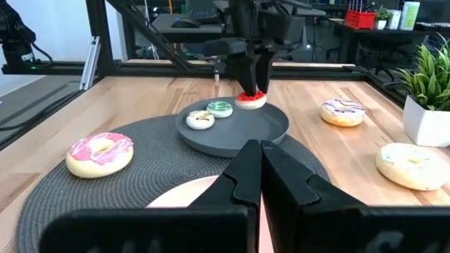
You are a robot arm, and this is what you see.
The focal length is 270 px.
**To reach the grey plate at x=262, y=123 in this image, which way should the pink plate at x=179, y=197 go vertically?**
Up.

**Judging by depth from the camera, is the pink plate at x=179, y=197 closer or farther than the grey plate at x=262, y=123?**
Closer.

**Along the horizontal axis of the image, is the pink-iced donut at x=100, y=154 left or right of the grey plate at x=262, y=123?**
Left.

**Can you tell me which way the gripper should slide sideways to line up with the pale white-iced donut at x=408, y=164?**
Right.

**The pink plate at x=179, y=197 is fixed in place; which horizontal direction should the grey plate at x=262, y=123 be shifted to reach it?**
Left.

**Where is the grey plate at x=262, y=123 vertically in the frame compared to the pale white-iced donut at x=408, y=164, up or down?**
Up.

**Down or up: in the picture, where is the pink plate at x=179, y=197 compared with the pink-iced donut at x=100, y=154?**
Down.

